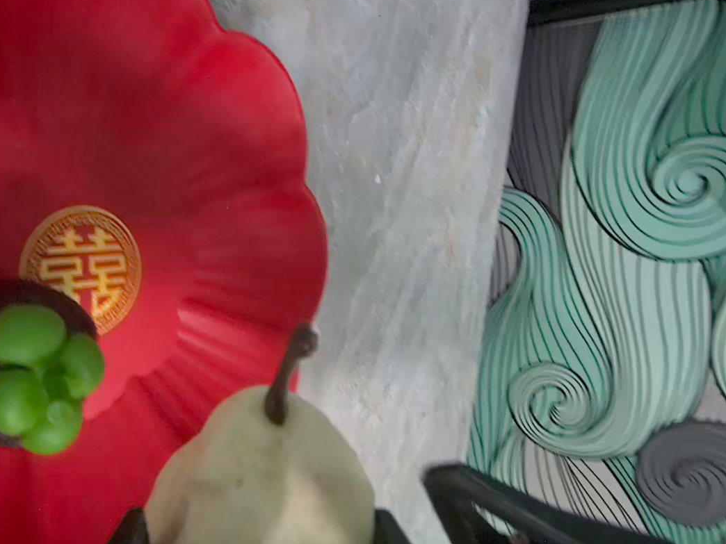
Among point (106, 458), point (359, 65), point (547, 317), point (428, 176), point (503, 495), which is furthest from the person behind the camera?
point (547, 317)

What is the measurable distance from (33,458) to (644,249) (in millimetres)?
700

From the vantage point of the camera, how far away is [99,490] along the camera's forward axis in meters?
0.200

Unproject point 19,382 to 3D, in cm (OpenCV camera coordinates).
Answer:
(-11.0, 3.4, 13.0)

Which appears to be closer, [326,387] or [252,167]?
[252,167]

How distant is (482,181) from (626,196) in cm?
19.6

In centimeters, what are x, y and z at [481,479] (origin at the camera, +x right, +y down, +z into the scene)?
(3.4, 5.9, 15.7)

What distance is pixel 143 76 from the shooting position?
0.632ft

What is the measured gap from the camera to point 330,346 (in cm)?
39.2

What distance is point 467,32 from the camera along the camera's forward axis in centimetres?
52.8

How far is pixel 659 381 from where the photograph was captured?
2.227 ft

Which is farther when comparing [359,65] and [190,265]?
[359,65]

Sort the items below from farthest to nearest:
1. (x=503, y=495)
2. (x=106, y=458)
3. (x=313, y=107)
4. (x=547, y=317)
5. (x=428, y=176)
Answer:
(x=547, y=317), (x=428, y=176), (x=313, y=107), (x=106, y=458), (x=503, y=495)

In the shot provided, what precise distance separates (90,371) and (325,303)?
23.5 cm

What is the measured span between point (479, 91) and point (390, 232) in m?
0.227

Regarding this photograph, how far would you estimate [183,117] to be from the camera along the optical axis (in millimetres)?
218

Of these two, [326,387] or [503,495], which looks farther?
[326,387]

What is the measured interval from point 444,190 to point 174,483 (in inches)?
18.88

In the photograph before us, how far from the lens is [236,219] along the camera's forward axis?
0.847ft

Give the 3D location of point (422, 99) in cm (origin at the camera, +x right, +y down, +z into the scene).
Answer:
(5.1, -15.2, 46.5)

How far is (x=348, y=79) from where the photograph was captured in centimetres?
36.3

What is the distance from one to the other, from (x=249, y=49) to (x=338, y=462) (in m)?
0.186

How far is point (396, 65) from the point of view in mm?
419
